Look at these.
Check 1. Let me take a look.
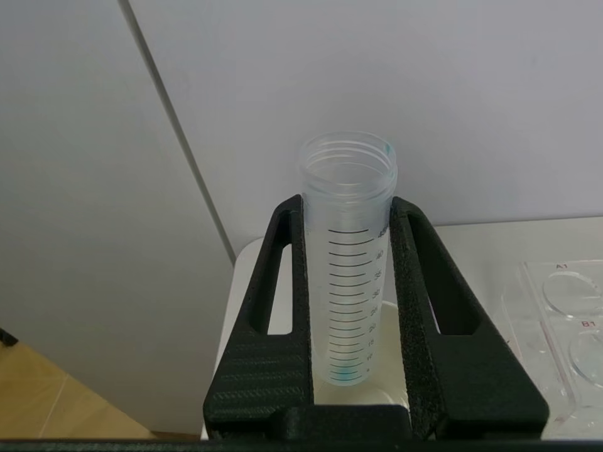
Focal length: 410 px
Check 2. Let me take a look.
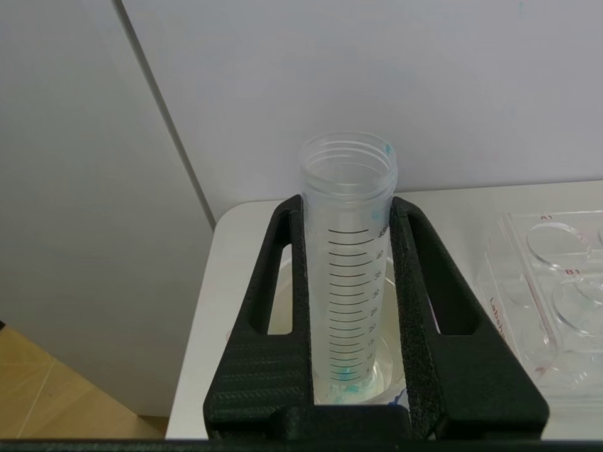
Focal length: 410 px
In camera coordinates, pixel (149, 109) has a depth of 0.295 meters.
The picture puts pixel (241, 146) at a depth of 0.314 meters.
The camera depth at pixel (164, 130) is 0.307 meters.
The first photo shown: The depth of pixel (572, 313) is 0.269 meters.
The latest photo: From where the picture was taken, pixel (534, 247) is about 0.238 meters away.
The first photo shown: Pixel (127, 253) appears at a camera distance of 0.430 meters.
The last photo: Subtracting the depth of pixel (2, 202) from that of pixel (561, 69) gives -0.154 meters.
